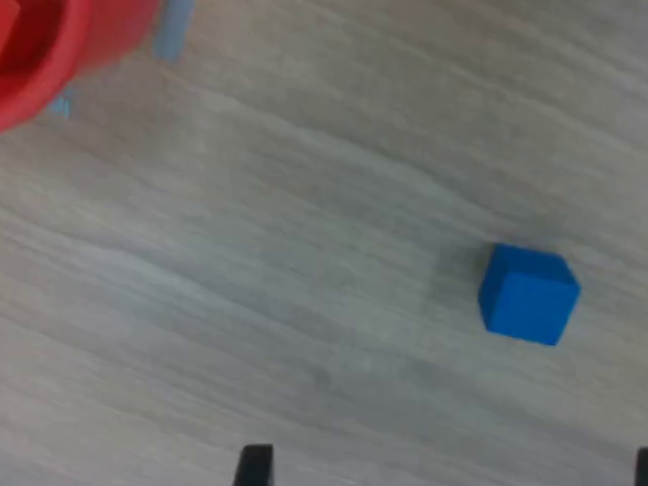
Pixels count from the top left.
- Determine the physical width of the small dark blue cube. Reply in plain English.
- For the small dark blue cube, the width is 3.4 cm.
